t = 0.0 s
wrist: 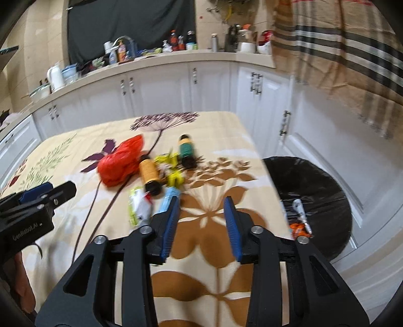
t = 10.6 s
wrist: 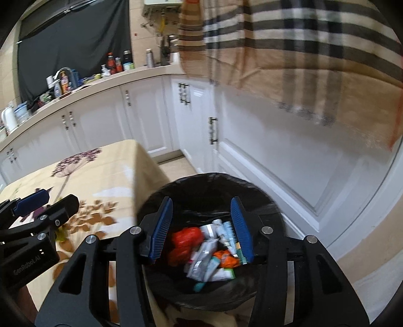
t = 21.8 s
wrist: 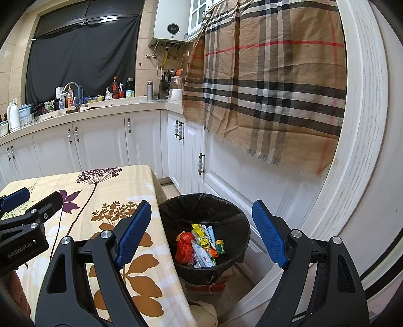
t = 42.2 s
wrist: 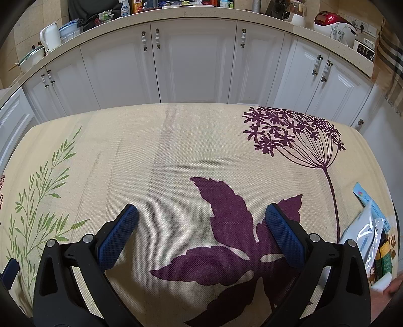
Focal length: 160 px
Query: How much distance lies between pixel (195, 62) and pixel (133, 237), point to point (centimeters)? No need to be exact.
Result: 89 centimetres
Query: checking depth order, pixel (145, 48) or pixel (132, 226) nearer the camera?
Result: pixel (132, 226)
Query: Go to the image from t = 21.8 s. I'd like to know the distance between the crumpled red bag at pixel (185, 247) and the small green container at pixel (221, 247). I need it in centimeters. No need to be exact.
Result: 10 centimetres
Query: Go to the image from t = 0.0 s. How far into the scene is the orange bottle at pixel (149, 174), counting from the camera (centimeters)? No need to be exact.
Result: 19 centimetres
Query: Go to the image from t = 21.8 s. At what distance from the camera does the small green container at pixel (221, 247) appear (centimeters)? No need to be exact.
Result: 40 centimetres
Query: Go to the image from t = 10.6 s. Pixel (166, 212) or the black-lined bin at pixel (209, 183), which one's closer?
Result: pixel (166, 212)
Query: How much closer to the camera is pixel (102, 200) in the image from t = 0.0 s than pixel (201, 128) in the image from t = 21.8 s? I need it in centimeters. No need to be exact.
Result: 59 centimetres
